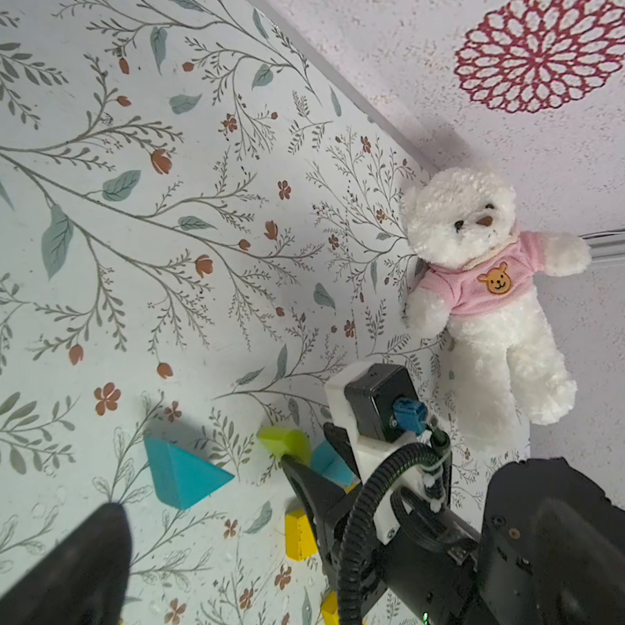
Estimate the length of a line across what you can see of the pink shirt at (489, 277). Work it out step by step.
Real size ≈ 13.1 cm
Edges: (441, 296), (544, 257)
Apparent size = √((544 − 441)² + (296 − 257)²) = 110 px
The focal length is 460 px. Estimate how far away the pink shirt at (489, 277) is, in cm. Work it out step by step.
Distance = focal length × real size ÷ apparent size = 460 × 13.1 ÷ 110 = 54.8 cm
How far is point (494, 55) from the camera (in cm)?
49.4
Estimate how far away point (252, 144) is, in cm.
39.6
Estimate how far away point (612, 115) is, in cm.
55.3
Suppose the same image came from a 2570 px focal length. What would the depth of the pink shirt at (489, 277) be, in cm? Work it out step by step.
Distance = focal length × real size ÷ apparent size = 2570 × 13.1 ÷ 110 = 306.1 cm
